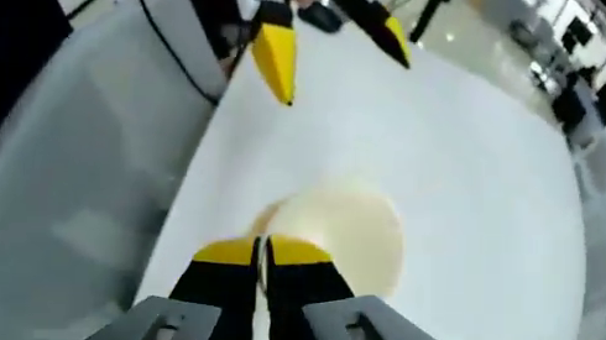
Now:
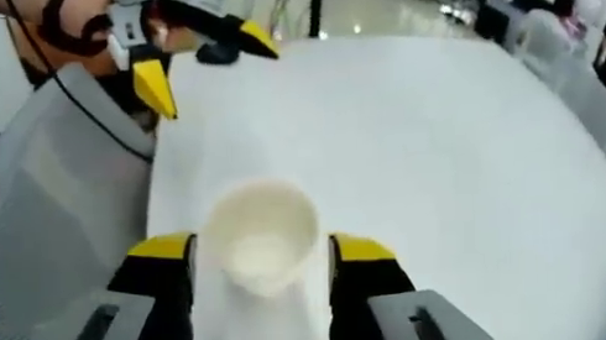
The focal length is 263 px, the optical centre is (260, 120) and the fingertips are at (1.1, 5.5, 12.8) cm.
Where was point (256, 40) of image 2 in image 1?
[396, 42]
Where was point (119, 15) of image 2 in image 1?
out of view
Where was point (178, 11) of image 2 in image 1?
out of view
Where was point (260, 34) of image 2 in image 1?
[400, 36]
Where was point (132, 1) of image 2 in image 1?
out of view
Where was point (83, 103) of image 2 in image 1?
[164, 31]
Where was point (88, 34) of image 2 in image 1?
out of view
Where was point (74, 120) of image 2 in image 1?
[150, 43]
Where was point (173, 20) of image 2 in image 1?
out of view
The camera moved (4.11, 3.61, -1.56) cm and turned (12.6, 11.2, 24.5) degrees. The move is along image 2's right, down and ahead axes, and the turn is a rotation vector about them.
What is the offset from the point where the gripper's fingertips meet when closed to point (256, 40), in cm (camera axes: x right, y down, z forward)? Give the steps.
Match in image 1: (396, 42)
Lens distortion: too large to triangulate
Estimated depth ≈ 24.7 cm
Right of the camera ≈ -0.3 cm
Down from the camera ≈ -7.8 cm
From the fingertips = (right, down, depth) − fingertips = (-0.3, -7.8, 24.7) − (1.1, 5.5, 12.8) = (-1.4, -13.3, 11.9) cm
Would the fingertips close on that exact spot? no
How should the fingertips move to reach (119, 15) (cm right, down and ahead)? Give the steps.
Match in image 1: out of view, so can't triangulate
Estimated depth ≈ 20.5 cm
Right of the camera ≈ -13.1 cm
Down from the camera ≈ -9.8 cm
From the fingertips = (right, down, depth) − fingertips = (-13.1, -9.8, 20.5) − (1.1, 5.5, 12.8) = (-14.2, -15.3, 7.7) cm
Would the fingertips close on that exact spot? no
